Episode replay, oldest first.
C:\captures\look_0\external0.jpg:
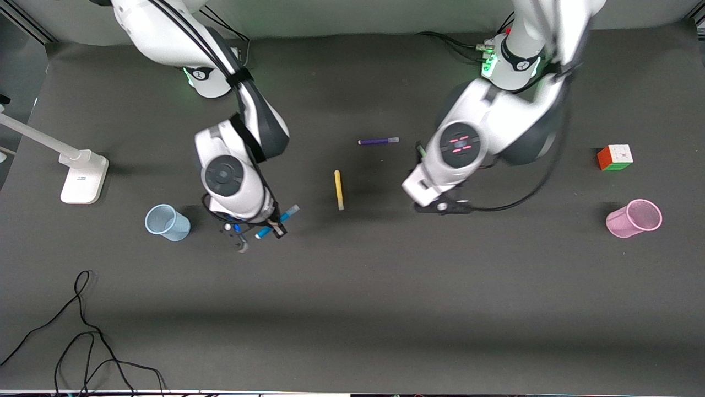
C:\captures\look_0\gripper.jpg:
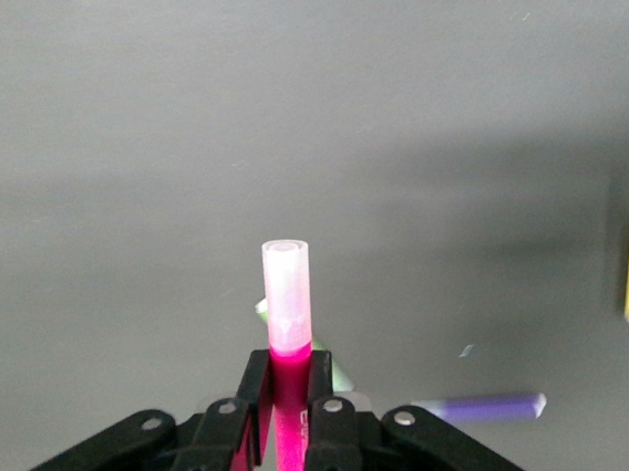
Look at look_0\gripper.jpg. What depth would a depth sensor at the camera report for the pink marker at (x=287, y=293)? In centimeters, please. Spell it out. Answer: Fourteen centimetres
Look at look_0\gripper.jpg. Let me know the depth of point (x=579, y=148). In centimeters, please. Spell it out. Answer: Thirty-three centimetres
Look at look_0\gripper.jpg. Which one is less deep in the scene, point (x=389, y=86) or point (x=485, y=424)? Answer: Point (x=389, y=86)
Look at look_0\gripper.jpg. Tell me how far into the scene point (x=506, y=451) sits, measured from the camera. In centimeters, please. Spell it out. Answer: Forty-six centimetres
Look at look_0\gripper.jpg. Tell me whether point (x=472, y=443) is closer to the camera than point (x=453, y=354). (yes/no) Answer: Yes
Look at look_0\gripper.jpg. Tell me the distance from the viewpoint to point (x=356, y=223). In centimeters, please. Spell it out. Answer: Thirty-seven centimetres
